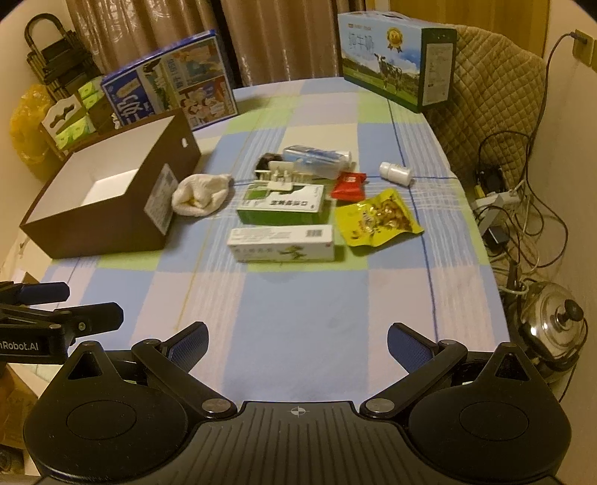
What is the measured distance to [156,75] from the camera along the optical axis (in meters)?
0.450

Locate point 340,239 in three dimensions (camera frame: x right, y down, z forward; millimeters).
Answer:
(53, -24, 359)

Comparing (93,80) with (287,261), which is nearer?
(287,261)

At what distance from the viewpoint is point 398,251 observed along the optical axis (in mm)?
334

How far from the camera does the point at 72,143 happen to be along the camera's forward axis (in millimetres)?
963

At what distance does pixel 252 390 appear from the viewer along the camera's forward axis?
0.261 meters

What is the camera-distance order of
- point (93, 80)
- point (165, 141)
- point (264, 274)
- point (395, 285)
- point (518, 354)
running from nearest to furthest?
point (518, 354) < point (395, 285) < point (264, 274) < point (165, 141) < point (93, 80)

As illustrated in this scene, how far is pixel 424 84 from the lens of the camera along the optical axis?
1.512 ft

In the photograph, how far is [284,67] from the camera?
1.368 meters

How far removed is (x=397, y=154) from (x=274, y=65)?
4.562 ft

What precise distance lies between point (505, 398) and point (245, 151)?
0.543 meters

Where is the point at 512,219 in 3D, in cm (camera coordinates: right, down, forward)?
(69.0, -12.3, 70.5)

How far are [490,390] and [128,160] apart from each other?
695 mm

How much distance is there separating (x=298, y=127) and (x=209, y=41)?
28.1 centimetres

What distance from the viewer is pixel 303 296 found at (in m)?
0.318

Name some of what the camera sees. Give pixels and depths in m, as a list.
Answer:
- yellow snack bag [377, 220]: 0.346 m
- green box [280, 205]: 0.367 m
- small white plastic rack [282, 173]: 0.384 m
- table [298, 298]: 0.317 m
- small white bottle [395, 172]: 0.391 m
- red packet [349, 186]: 0.382 m

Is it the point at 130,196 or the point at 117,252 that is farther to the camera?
the point at 117,252

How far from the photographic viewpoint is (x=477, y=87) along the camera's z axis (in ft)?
1.804
